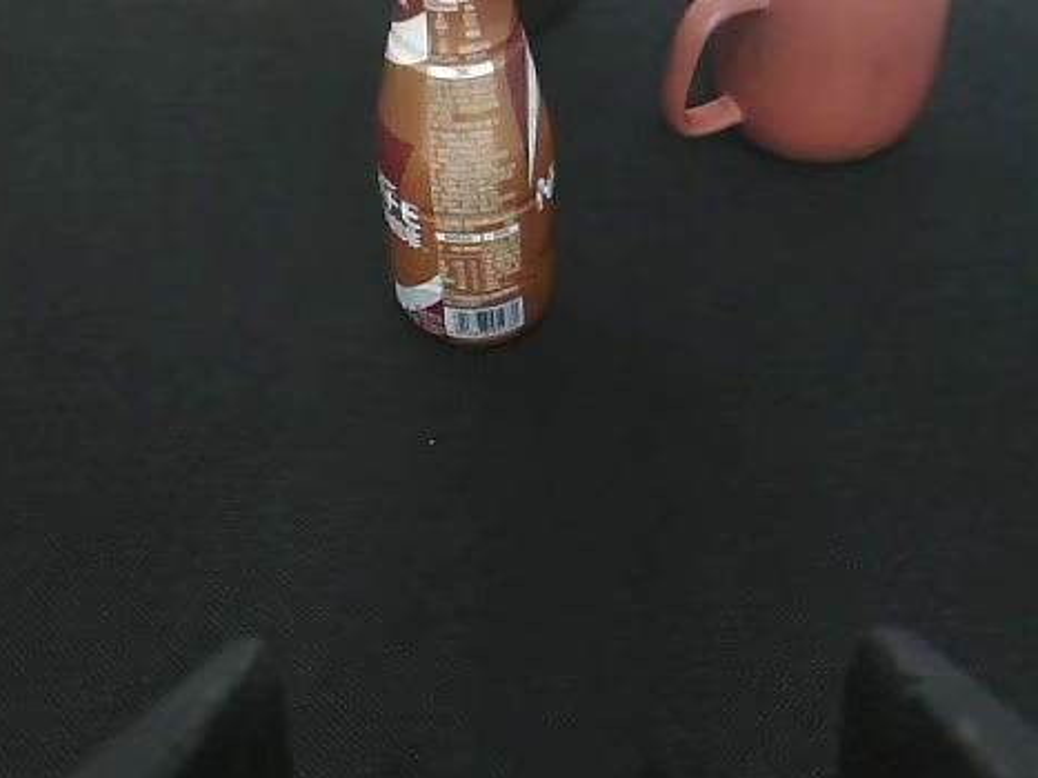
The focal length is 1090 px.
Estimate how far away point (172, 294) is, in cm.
38.2
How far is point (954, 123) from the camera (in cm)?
44.0
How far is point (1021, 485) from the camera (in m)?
0.336
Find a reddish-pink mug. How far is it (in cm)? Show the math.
Pixel: (827, 74)
Opposite edges: (665, 81), (932, 81)
Size in the image = 932 - 665 = 267 px
Real size ≈ 10.2 cm
Distance from the camera = focal length * real size / size in the image = 1090 * 10.2 / 267 = 41.6 cm
